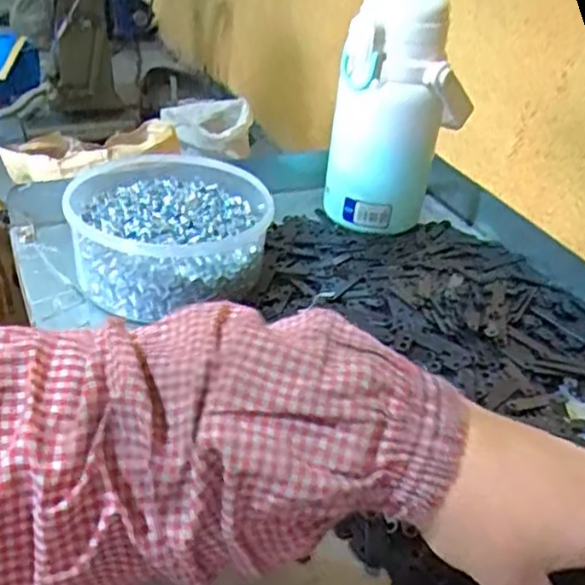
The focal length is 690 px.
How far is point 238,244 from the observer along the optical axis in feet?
1.611

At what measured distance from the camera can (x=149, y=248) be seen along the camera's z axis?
454mm

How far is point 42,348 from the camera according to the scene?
0.264 m

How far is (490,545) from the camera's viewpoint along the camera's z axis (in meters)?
0.256

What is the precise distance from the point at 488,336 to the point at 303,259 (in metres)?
0.168

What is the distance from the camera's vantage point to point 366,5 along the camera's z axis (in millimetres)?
530

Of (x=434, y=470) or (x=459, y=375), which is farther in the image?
(x=459, y=375)

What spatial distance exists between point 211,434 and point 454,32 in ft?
5.541

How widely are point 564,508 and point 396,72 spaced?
38.5 centimetres

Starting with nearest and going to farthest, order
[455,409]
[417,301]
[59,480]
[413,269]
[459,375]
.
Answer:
1. [59,480]
2. [455,409]
3. [459,375]
4. [417,301]
5. [413,269]

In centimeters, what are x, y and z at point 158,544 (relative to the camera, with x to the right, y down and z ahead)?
(-5.0, 9.4, 25.6)

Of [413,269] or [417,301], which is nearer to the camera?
[417,301]

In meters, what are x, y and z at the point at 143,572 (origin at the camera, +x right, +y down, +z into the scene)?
(-0.060, 0.114, 0.279)

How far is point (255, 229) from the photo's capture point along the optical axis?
0.492 m

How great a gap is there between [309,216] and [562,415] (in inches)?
11.70

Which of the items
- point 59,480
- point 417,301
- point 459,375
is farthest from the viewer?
point 417,301

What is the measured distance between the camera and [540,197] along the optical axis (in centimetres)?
155.5

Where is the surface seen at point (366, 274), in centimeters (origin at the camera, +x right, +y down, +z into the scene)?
(5.8, -1.4, 54.2)

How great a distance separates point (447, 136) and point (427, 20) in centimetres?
122.3

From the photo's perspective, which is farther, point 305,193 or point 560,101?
point 560,101

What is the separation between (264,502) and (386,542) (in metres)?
0.128

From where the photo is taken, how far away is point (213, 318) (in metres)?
0.285

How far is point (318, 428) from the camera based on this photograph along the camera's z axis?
0.814ft
